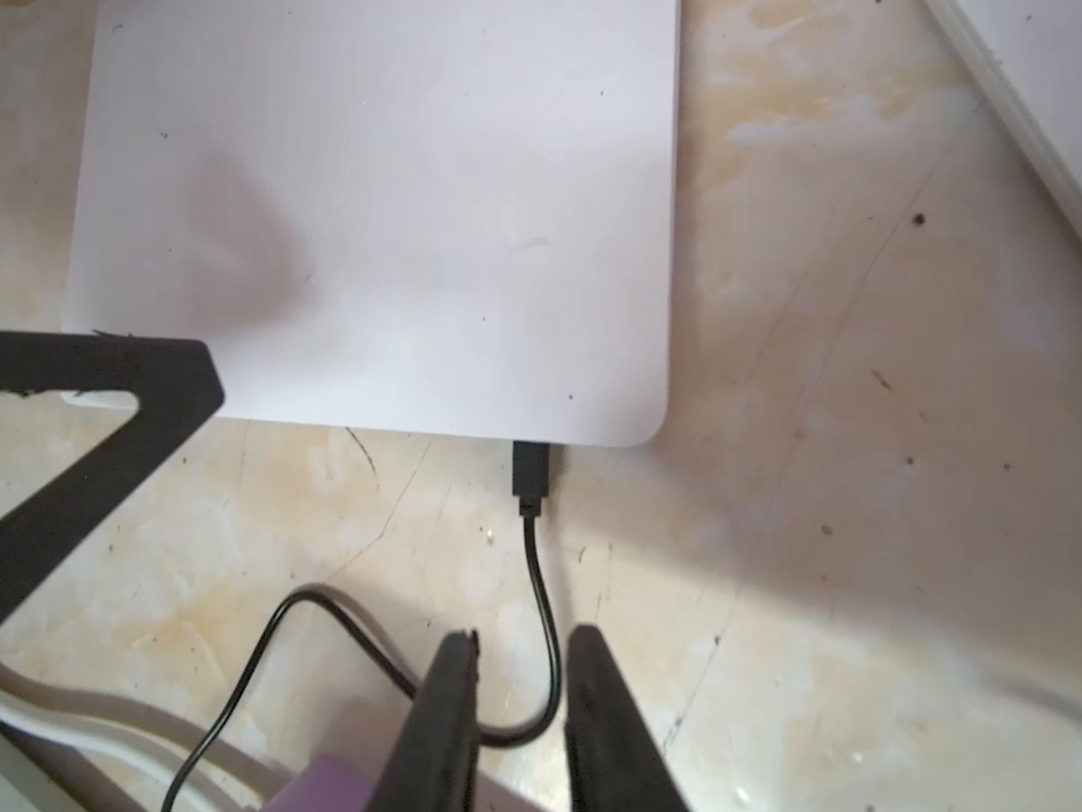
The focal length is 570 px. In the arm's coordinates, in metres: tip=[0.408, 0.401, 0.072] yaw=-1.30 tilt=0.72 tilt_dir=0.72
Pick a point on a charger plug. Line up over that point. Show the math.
Charger plug: pixel (531, 471)
Going straight down, the gripper lands at: (594, 603)
Error right in the image: about -0.013 m
Error up in the image: about 0.032 m
Image right, in the arm's axes = (cos(yaw), sin(yaw)) = (cos(-1.30), sin(-1.30)) = (0.267, -0.964)
Image up, in the arm's axes = (-sin(yaw), cos(yaw)) = (0.964, 0.267)
Move = error right * image right + error up * image up = -0.013 * (0.267, -0.964) + 0.032 * (0.964, 0.267) = (0.027, 0.021) m
Goal = tip + move = (0.408, 0.401) + (0.027, 0.021) = (0.435, 0.422) m
Length of the move = sqrt(0.027^2 + 0.021^2) = 0.034 m
Lined up already (within 0.02 m)? 0.034 >= 0.02, so no
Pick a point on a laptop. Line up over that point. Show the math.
Laptop: pixel (399, 160)
Going straight down, the gripper lands at: (594, 603)
Error right in the image: about -0.049 m
Error up in the image: about 0.111 m
Image right, in the arm's axes = (cos(yaw), sin(yaw)) = (cos(-1.30), sin(-1.30)) = (0.267, -0.964)
Image up, in the arm's axes = (-sin(yaw), cos(yaw)) = (0.964, 0.267)
Move = error right * image right + error up * image up = -0.049 * (0.267, -0.964) + 0.111 * (0.964, 0.267) = (0.094, 0.077) m
Goal = tip + move = (0.408, 0.401) + (0.094, 0.077) = (0.502, 0.478) m
Length of the move = sqrt(0.094^2 + 0.077^2) = 0.122 m
Lined up already (within 0.02 m)? 0.122 >= 0.02, so no
